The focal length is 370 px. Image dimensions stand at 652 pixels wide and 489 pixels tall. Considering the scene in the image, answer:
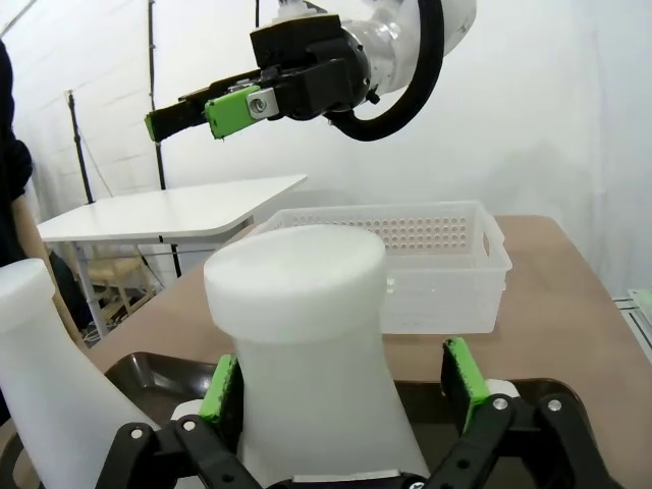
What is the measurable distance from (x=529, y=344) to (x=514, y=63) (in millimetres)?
1163

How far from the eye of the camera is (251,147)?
151.8 cm

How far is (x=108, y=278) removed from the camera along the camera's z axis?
88.01 inches

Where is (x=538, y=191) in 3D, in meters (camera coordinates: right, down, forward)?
(0.791, -0.219, 1.206)

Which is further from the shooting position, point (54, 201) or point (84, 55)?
point (54, 201)

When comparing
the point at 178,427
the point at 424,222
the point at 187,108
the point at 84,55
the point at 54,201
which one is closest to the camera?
the point at 178,427

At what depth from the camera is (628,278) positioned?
45.32 inches

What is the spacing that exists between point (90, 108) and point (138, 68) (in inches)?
21.79

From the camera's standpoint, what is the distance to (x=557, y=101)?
1.06 metres

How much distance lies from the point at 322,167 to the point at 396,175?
0.30 metres

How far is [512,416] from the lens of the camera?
88 millimetres

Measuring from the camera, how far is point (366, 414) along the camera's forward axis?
0.11m

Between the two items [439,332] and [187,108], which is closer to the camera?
[187,108]

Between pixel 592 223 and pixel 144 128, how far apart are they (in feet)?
7.58

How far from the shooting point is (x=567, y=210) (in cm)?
118.9

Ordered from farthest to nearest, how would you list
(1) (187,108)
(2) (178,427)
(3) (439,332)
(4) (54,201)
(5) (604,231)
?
(4) (54,201) > (5) (604,231) > (3) (439,332) > (1) (187,108) > (2) (178,427)

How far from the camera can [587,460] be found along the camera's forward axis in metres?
0.06

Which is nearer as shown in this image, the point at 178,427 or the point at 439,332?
the point at 178,427

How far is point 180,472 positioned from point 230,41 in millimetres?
1783

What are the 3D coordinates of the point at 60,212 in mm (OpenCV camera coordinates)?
(-2199, -310, 2494)

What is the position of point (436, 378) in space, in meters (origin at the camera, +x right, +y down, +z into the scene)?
(0.092, 0.107, 0.284)

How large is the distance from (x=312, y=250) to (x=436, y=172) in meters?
1.29

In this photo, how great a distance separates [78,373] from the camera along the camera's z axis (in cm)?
13.4
